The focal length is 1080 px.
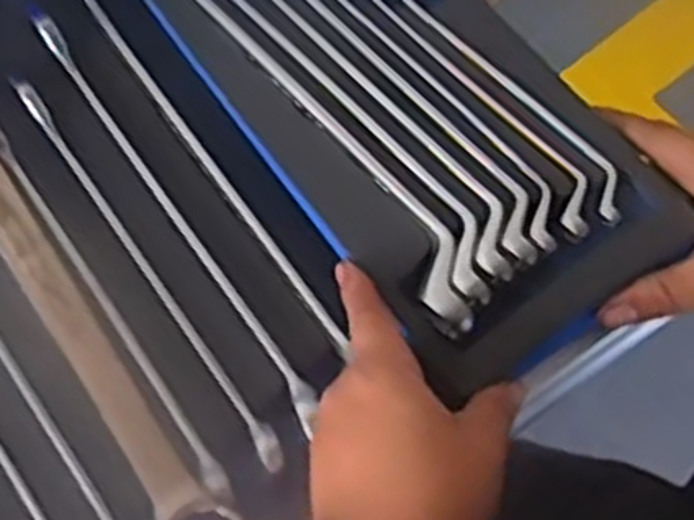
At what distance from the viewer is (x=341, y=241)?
1.842 ft

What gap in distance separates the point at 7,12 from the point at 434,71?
258 mm

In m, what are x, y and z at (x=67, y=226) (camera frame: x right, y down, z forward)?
(-0.153, -0.018, 0.576)

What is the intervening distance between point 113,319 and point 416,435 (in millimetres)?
185

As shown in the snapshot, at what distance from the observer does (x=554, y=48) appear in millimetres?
1631

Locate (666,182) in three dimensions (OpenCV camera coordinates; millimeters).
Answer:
(152, -39, 547)

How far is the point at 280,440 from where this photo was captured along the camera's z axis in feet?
1.806

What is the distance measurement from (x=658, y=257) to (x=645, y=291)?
1.8 cm

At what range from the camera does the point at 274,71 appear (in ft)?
1.891

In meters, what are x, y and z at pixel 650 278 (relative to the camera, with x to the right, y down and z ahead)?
(0.141, 0.007, 0.537)

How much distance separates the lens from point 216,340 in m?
0.569

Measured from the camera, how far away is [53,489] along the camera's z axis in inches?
21.34

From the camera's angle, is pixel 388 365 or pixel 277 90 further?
pixel 277 90

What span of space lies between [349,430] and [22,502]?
183 millimetres

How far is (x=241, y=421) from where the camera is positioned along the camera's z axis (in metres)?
0.555

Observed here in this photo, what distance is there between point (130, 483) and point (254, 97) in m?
0.211

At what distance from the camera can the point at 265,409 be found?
0.558 metres

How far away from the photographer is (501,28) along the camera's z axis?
580mm

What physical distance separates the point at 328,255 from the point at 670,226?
168mm
